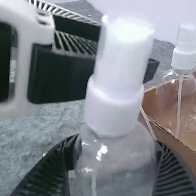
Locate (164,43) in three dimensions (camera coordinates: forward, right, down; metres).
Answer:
(0.518, 0.159, -0.132)

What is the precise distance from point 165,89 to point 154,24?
1.179 feet

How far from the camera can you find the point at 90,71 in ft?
0.322

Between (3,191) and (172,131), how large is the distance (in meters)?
0.207

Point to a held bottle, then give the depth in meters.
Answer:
(117,180), 0.104 meters

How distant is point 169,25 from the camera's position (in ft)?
1.667

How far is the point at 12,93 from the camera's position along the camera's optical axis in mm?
101

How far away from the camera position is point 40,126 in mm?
288

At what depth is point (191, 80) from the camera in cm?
21.4

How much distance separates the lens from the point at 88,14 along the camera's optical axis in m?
0.646

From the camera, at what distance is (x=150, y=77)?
0.384 ft

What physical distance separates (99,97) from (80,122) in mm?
214

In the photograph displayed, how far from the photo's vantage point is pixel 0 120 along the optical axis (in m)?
0.292

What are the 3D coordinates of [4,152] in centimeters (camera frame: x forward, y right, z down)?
(25.4, -10.1, 5.9)

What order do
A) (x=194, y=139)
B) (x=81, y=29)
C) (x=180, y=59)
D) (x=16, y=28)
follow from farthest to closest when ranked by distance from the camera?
1. (x=194, y=139)
2. (x=180, y=59)
3. (x=81, y=29)
4. (x=16, y=28)

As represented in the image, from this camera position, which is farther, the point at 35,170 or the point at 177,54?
the point at 177,54

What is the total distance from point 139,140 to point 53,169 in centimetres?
4.1

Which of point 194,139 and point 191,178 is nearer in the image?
point 191,178
